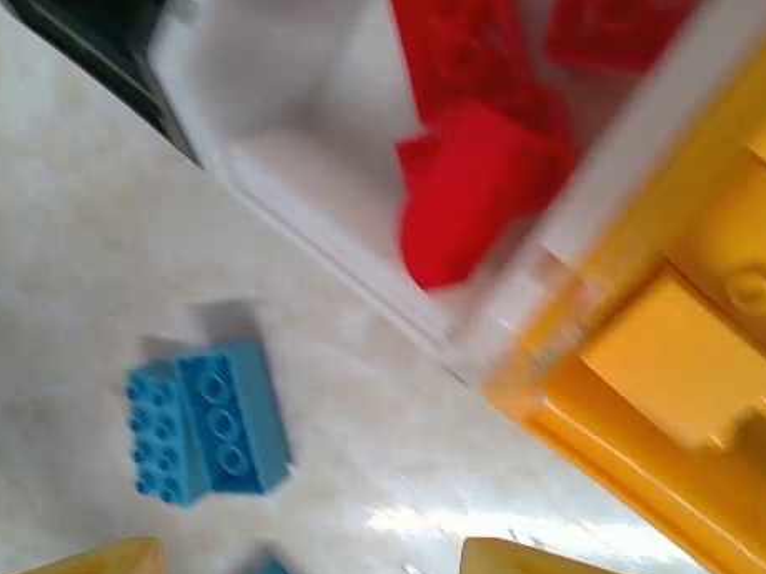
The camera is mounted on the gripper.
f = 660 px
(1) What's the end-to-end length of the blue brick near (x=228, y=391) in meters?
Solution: I make the blue brick near (x=228, y=391) about 0.064m.
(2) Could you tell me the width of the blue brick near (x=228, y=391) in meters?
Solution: Around 0.038m across.
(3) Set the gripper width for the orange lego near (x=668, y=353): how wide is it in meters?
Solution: Close to 0.040m.
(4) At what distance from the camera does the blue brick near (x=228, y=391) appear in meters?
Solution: Looks like 0.269m.
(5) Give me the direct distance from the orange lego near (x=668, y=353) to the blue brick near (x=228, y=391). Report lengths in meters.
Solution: Roughly 0.163m in a straight line.
